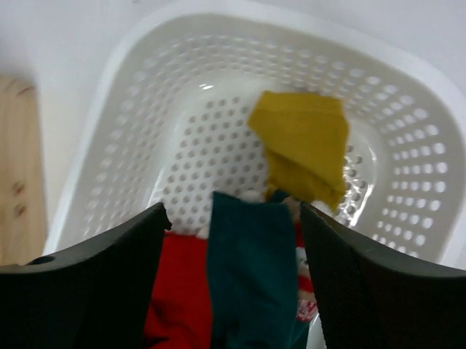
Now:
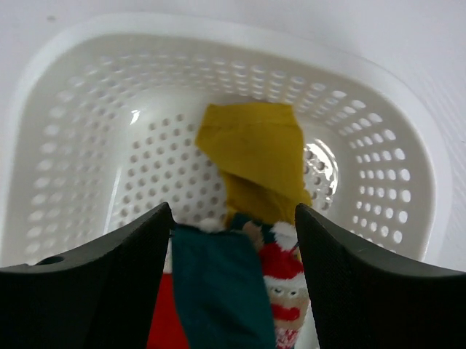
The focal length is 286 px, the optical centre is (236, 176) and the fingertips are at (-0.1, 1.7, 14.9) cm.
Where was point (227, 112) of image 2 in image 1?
[280, 99]
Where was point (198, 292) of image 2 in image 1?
[230, 258]
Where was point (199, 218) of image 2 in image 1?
[239, 192]
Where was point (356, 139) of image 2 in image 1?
[396, 136]
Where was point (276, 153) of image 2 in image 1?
[322, 140]
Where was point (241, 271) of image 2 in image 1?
[275, 240]
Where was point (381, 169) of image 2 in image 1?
[417, 164]
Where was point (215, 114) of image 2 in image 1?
[269, 100]
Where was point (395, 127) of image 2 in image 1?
[439, 122]
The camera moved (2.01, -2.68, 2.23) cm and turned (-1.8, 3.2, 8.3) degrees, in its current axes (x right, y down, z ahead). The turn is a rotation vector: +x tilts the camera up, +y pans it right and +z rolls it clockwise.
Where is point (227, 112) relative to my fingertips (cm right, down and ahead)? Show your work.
In image 1: (280, 99)
Lens distortion: small
With the camera's turn undone = (280, 99) rotated by (1.8, -3.2, -8.3) degrees = (252, 85)
Shift in y = 85 - 112 = -27 px
Pixels from centre = 85 - 176 = -91 px
Depth = (focal length * move down - pixels from centre * move ahead) / shift = (286 * (-2.68) - (-91) * 2.23) / (-27) = (-766.48 - (-202.93)) / (-27) = -563.55 / (-27) = 20.9 cm
Right of the camera = (x - centre x) * depth / focal length = (227 - 236) * 20.9 / 286 = -0.7 cm
Down from the camera = (y - centre y) * depth / focal length = (112 - 176) * 20.9 / 286 = -4.7 cm
Offset = (right, down, depth) - fingertips = (-0.7, -4.7, 20.9) - (-0.1, 1.7, 14.9) = (-0.6, -6.4, 6.0) cm
If I closed now, would that point be between the fingertips? no
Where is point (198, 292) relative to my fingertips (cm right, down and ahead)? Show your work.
In image 1: (230, 258)
Lens distortion: small
With the camera's turn undone = (230, 258) rotated by (1.8, -3.2, -8.3) degrees = (225, 250)
Shift in y = 250 - 292 = -42 px
Pixels from centre = 250 - 176 = 74 px
Depth = (focal length * move down - pixels from centre * move ahead) / shift = (286 * (-2.68) - 74 * 2.23) / (-42) = (-766.48 - 165.02) / (-42) = -931.5 / (-42) = 22.2 cm
Right of the camera = (x - centre x) * depth / focal length = (198 - 236) * 22.2 / 286 = -2.9 cm
Down from the camera = (y - centre y) * depth / focal length = (292 - 176) * 22.2 / 286 = 9.0 cm
Offset = (right, down, depth) - fingertips = (-2.9, 9.0, 22.2) - (-0.1, 1.7, 14.9) = (-2.8, 7.3, 7.3) cm
If I closed now, would that point be between the fingertips? no
